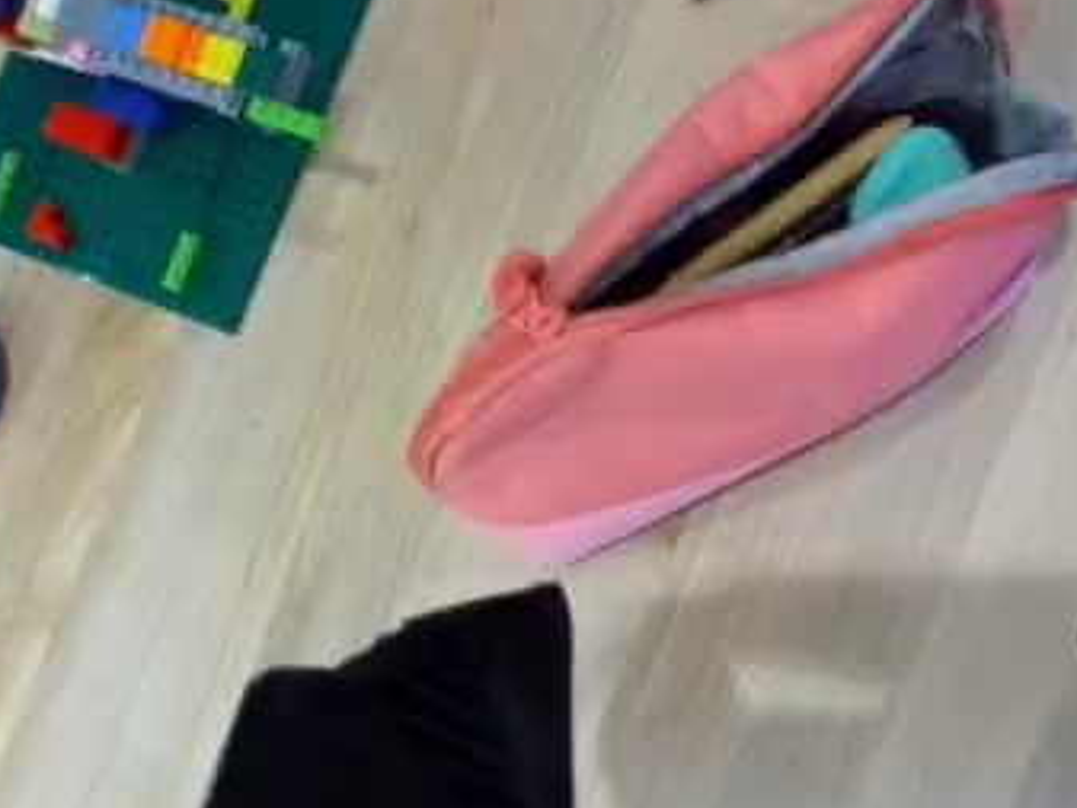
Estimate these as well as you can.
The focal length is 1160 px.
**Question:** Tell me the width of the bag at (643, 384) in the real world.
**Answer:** About 0.104 metres across.

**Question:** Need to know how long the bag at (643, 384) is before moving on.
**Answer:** About 0.219 metres.

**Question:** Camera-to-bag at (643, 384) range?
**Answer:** Looks like 0.344 metres.

